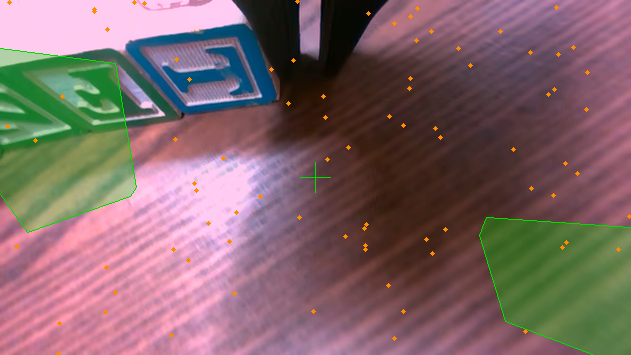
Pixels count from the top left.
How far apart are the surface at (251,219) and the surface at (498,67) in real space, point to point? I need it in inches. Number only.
3.1
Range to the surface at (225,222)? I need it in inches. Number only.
3.2
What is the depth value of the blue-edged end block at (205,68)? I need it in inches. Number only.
3.0
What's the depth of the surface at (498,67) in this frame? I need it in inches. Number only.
3.4
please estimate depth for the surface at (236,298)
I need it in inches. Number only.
2.9
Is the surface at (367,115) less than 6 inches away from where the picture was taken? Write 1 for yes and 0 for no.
1
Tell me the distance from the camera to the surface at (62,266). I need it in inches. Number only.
3.2
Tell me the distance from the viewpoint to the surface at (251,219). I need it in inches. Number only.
3.2
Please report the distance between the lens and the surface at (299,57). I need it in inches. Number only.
3.8
